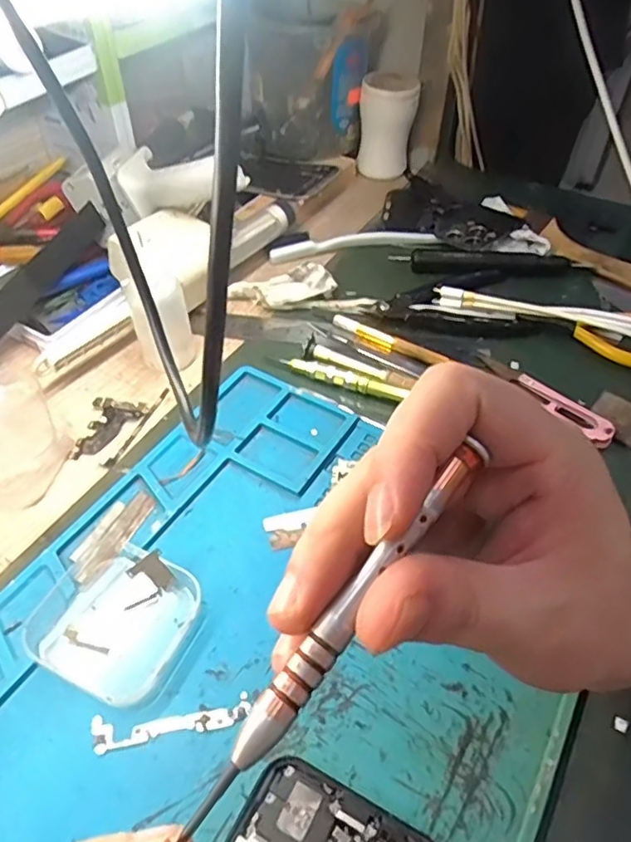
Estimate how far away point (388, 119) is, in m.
0.56
